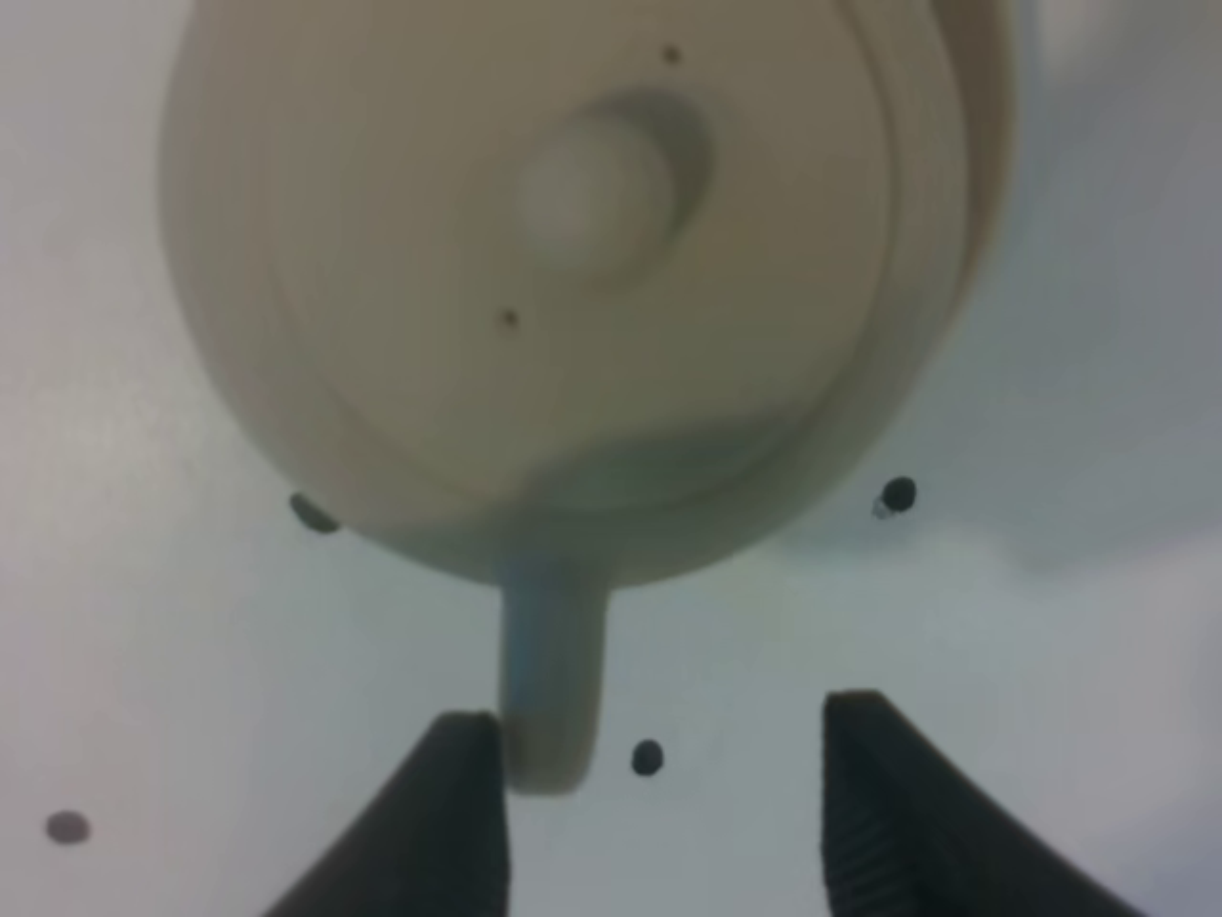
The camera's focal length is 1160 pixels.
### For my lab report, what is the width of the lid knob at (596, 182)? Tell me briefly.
My estimate is 22 mm.

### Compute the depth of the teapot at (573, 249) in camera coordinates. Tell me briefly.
164 mm or so.

